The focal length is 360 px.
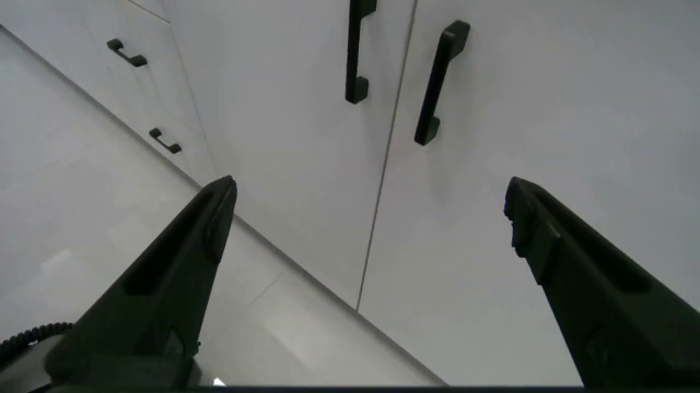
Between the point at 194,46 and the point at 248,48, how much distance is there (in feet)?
0.445

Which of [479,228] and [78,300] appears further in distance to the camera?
[78,300]

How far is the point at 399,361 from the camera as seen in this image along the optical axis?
2.388 ft

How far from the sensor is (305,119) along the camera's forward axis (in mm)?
422

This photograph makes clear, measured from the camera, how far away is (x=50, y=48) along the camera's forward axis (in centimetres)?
106.4

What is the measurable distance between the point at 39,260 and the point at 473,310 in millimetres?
977

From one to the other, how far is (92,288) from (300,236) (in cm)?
53.7

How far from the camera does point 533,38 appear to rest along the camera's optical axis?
0.695 ft

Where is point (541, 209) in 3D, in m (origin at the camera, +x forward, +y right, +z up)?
(0.101, 0.055, -0.004)

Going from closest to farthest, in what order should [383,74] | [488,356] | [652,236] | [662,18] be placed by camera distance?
[662,18] → [652,236] → [383,74] → [488,356]

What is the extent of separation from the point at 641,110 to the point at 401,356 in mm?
660

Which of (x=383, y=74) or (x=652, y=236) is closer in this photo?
(x=652, y=236)

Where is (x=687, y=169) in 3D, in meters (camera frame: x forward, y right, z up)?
(0.198, 0.191, 0.015)

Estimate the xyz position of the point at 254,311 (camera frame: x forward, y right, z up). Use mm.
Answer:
(784, -202, -255)

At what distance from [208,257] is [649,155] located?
243 mm

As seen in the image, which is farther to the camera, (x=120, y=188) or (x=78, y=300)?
(x=120, y=188)

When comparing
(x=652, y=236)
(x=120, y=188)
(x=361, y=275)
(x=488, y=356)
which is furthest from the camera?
(x=120, y=188)

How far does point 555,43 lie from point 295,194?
411 millimetres

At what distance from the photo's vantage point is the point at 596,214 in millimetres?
248

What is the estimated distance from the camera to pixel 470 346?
1.533ft

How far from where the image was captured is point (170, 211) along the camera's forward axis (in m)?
0.958

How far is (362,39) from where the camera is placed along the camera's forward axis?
29.9 cm

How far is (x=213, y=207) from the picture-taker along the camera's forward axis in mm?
106
